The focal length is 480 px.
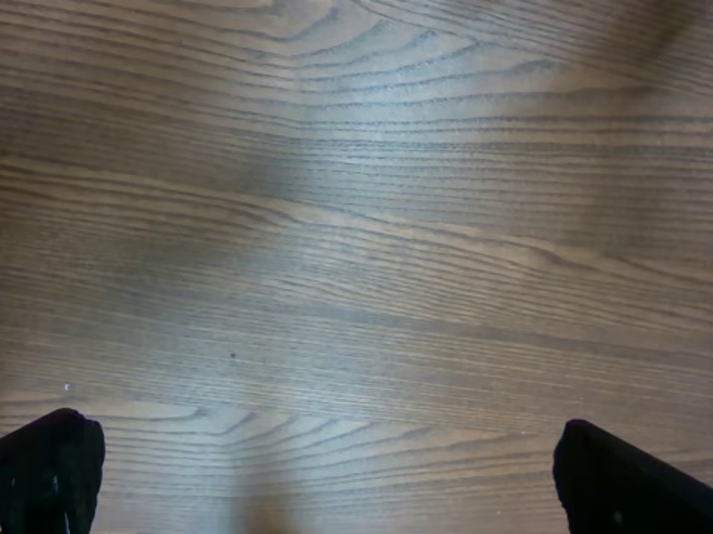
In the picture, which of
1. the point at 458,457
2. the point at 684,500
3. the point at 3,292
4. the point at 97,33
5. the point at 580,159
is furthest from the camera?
the point at 458,457

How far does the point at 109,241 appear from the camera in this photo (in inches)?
11.93

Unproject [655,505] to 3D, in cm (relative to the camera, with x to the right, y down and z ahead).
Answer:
(4.3, 3.4, 7.1)

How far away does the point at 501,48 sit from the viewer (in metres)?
0.32

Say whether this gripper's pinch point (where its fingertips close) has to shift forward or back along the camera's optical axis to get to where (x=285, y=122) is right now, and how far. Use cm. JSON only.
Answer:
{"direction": "forward", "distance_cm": 20.8}

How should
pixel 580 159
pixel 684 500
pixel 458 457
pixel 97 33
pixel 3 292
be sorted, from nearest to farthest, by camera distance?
pixel 684 500 < pixel 97 33 < pixel 3 292 < pixel 580 159 < pixel 458 457

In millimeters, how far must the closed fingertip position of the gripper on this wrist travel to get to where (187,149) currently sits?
249

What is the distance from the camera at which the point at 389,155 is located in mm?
322

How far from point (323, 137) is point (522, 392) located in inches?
10.15

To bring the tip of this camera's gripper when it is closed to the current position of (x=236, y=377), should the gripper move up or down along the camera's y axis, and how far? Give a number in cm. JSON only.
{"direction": "down", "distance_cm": 4.7}

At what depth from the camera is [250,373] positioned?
0.35 metres

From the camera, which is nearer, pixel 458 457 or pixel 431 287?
pixel 431 287

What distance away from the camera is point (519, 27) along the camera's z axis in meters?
0.31

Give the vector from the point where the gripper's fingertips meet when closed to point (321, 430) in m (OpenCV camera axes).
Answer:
(-0.021, 0.094, 0.280)

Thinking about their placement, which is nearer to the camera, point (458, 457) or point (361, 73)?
point (361, 73)

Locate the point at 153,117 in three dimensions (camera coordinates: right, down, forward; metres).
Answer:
(-0.124, -0.091, 0.288)

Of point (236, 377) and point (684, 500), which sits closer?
point (684, 500)

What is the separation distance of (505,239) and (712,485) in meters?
0.34

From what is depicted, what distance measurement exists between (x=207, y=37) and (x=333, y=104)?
0.278 ft

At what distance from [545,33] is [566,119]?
2.28 inches

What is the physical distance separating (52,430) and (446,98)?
29.7 centimetres

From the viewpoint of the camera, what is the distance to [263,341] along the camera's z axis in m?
0.34

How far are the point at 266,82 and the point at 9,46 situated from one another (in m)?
0.15

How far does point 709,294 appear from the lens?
405mm

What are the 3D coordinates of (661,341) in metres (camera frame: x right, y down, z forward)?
(0.250, 0.062, 0.410)

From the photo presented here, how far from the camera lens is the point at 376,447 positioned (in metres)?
0.39

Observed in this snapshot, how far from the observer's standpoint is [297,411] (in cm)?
36.6
